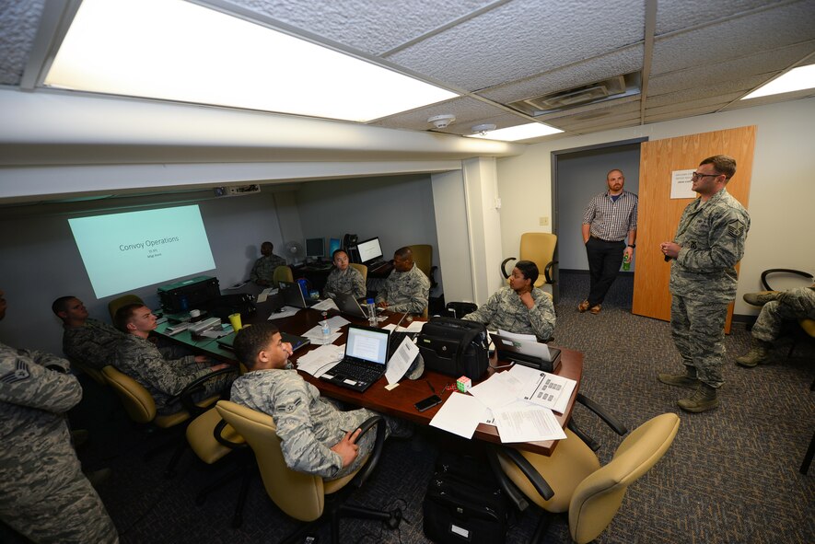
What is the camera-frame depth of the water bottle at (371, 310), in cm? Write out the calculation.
Opposite edges: (369, 298), (373, 326)
True span across the line of sight ~ 24.3 cm
Span in pixels = sqrt((373 - 369)**2 + (326 - 298)**2) = 28 px
Focal length ~ 320 px
Depth = focal length * true span / span in pixels = 320 * 24.3 / 28 = 277.7 cm
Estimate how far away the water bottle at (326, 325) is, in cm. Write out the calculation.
Opposite edges: (323, 311), (328, 344)
True span across the line of sight ~ 27.1 cm
Span in pixels = sqrt((328 - 323)**2 + (344 - 311)**2) = 33 px
Depth = focal length * true span / span in pixels = 320 * 27.1 / 33 = 262.8 cm
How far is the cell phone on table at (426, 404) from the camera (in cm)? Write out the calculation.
Opposite edges: (416, 409), (440, 397)
True span across the line of sight ~ 14.3 cm
Span in pixels = sqrt((440 - 416)**2 + (409 - 397)**2) = 27 px
Depth = focal length * true span / span in pixels = 320 * 14.3 / 27 = 169.5 cm
